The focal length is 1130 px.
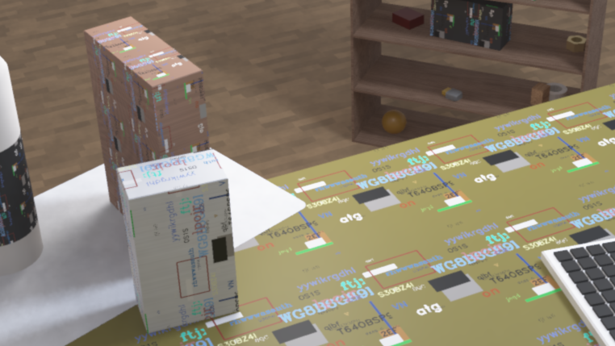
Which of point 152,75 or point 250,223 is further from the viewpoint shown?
point 250,223

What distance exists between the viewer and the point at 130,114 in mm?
1203

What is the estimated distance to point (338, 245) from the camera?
127.9cm

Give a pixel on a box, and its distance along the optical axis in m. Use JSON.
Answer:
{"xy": [179, 239], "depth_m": 1.113}

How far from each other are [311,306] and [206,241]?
14.4 centimetres

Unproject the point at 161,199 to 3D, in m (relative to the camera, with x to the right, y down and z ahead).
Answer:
(-0.141, 0.026, 1.082)

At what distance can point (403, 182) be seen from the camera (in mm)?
1381

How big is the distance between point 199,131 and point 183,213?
0.120 meters

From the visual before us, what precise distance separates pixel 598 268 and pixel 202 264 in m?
0.421

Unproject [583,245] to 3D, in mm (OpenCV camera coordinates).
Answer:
(304, 80, 1243)

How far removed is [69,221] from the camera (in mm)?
1334

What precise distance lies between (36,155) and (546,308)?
1.804 meters

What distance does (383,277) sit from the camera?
1.230 meters

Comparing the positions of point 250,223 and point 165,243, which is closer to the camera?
point 165,243

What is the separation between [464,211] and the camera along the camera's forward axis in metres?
1.327

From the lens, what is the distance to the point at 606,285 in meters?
1.181

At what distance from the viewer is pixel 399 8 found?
8.800ft
